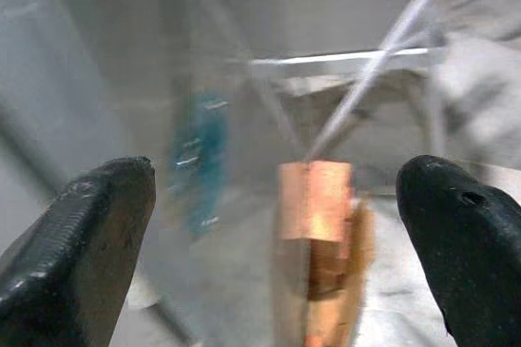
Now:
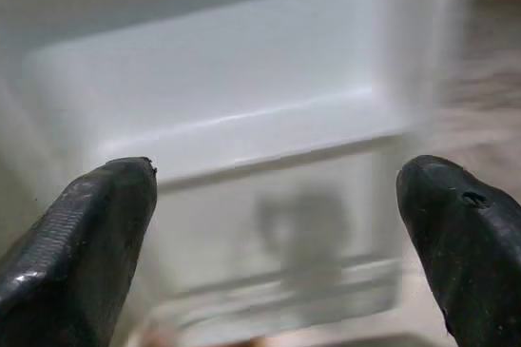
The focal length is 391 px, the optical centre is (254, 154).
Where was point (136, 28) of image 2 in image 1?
out of view
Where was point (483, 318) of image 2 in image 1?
on the gripper
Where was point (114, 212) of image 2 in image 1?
on the gripper
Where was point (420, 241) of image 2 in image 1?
on the gripper
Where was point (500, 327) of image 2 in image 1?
on the gripper
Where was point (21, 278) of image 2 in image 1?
on the gripper
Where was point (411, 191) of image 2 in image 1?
on the gripper
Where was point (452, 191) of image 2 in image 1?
on the gripper
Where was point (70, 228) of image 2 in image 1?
on the gripper
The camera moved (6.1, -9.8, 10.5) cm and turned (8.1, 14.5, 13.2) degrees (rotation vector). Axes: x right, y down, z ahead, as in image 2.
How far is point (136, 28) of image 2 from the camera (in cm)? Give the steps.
Match in image 1: out of view, so can't triangulate
Depth ≈ 32.4 cm
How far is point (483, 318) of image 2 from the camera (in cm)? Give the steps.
Match in image 1: it moves with the camera, so can't triangulate
Depth ≈ 7.0 cm
